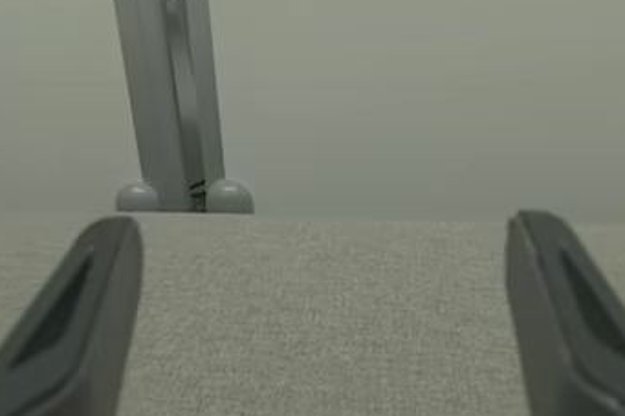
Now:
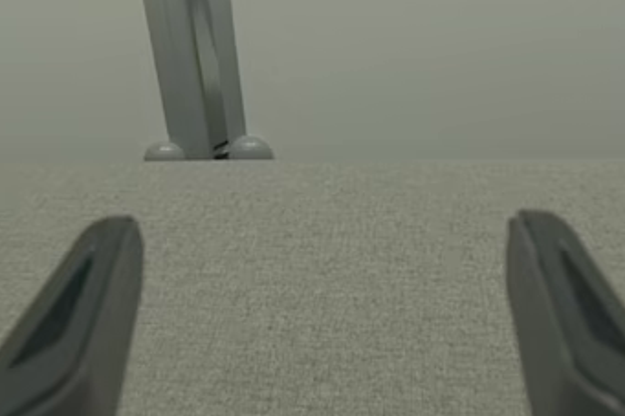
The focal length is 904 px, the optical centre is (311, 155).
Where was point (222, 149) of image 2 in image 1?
[199, 189]
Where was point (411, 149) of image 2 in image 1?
[398, 196]
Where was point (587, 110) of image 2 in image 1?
[586, 162]
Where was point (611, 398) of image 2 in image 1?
on the gripper
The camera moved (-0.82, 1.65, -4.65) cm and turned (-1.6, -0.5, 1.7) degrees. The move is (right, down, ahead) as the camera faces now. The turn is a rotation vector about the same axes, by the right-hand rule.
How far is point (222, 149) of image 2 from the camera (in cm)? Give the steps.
Same point in image 1: (199, 189)
Lens distortion: small
Without the rotation = (199, 189) rotated by (1.6, 0.5, -1.7) degrees = (208, 167)
Parallax in y = 167 - 149 = 18 px
Pixels from centre = 167 - 155 = 12 px
Depth = (focal length · move down - pixels from centre · move ahead) / parallax = (904 · 1.65 - 12 · (-4.65)) / 18 = (1491.6 - (-55.8)) / 18 = 1547.4 / 18 = 86.0 cm
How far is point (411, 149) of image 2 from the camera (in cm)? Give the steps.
Same point in image 1: (398, 196)
Lens distortion: small
Without the rotation = (398, 196) rotated by (1.6, 0.5, -1.7) degrees = (407, 168)
Parallax in y = 168 - 149 = 19 px
Pixels from centre = 168 - 155 = 13 px
Depth = (focal length · move down - pixels from centre · move ahead) / parallax = (904 · 1.65 - 13 · (-4.65)) / 19 = (1491.6 - (-60.45)) / 19 = 1552.05 / 19 = 81.7 cm
